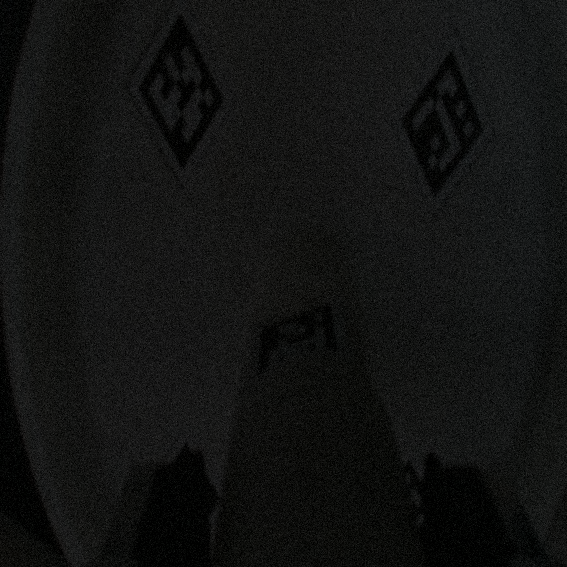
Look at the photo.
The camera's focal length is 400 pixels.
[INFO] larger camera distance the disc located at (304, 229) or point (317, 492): the disc located at (304, 229)
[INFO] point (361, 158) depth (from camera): 143 mm
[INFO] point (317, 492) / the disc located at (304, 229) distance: 87 mm
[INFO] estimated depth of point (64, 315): 145 mm
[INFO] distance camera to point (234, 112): 139 mm
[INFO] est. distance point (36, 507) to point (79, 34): 109 mm
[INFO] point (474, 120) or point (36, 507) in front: point (474, 120)
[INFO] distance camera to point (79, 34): 129 mm
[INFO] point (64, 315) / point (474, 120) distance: 152 mm
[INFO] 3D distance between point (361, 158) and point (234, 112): 46 mm
